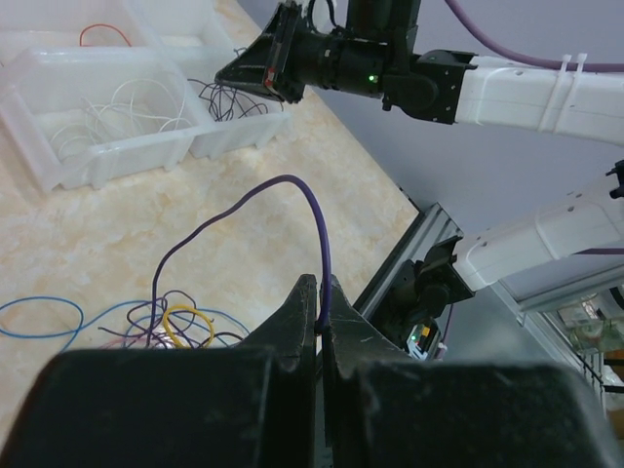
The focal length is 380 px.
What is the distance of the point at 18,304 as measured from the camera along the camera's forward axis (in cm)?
34.1

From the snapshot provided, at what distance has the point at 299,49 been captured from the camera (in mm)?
423

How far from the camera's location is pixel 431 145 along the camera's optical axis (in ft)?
2.553

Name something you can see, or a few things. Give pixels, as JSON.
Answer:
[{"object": "looping purple cable", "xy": [292, 178]}]

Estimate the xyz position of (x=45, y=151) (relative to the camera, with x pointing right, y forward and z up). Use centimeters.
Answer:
(-27.0, 37.5, 8.3)

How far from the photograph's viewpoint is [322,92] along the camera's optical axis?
802mm

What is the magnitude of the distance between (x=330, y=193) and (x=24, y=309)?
1.469ft

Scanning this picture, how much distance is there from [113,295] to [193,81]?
322 millimetres

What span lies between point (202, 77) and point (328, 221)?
0.285 meters

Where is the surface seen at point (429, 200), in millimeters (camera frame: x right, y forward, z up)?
(249, 843, 76)

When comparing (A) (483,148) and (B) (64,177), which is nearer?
(B) (64,177)

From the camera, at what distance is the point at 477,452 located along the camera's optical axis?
29 mm

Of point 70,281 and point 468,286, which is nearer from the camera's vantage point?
point 70,281

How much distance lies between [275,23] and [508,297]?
0.719 meters

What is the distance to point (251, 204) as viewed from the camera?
0.547m

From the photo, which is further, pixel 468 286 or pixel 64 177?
pixel 468 286

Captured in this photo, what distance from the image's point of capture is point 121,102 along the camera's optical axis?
48.5 cm

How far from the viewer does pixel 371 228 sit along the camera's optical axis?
677 mm
